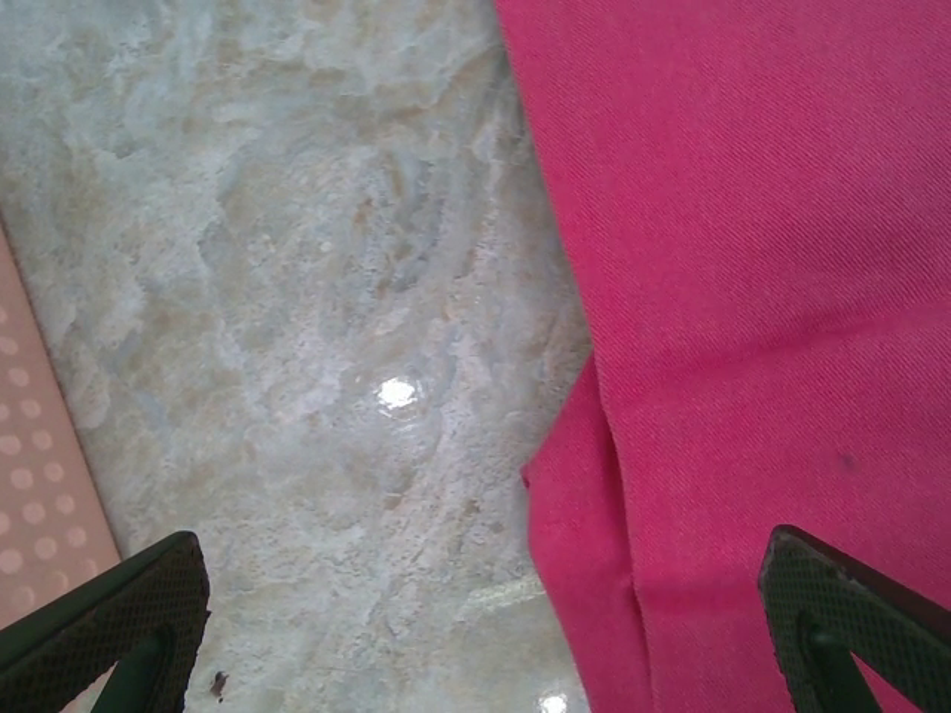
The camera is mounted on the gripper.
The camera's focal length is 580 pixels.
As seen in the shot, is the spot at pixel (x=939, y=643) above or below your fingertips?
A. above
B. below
B
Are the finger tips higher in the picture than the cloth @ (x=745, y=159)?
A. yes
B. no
B
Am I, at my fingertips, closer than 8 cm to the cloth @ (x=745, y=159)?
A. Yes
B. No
B
